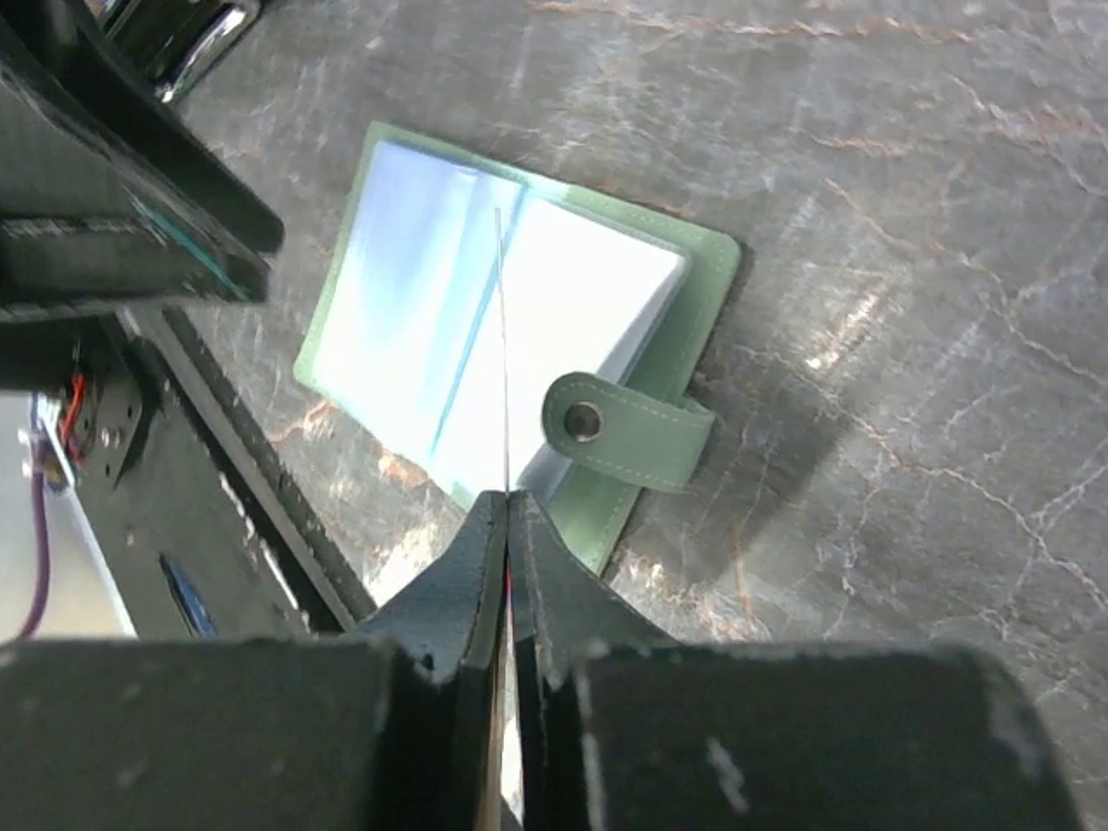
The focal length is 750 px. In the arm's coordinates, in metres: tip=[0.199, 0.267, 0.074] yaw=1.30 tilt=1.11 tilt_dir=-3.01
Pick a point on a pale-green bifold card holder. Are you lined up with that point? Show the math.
Pale-green bifold card holder: pixel (629, 428)
Where the gripper would land, going straight down: (667, 497)
Error right in the image: about 0.005 m, ignoring height (the point only appears left of the landing spot because of the viewpoint)
Error up in the image: about 0.017 m
Image right, in the arm's axes = (cos(yaw), sin(yaw)) = (cos(1.30), sin(1.30)) = (0.267, 0.964)
Image up, in the arm's axes = (-sin(yaw), cos(yaw)) = (-0.964, 0.267)
Move = error right * image right + error up * image up = 0.005 * (0.267, 0.964) + 0.017 * (-0.964, 0.267) = (-0.015, 0.009) m
New position = tip + move = (0.199, 0.267) + (-0.015, 0.009) = (0.184, 0.276) m
Distance to move = sqrt((-0.015)^2 + 0.009^2) = 0.017 m
Lined up (within 0.02 m)? 0.017 < 0.02, so yes
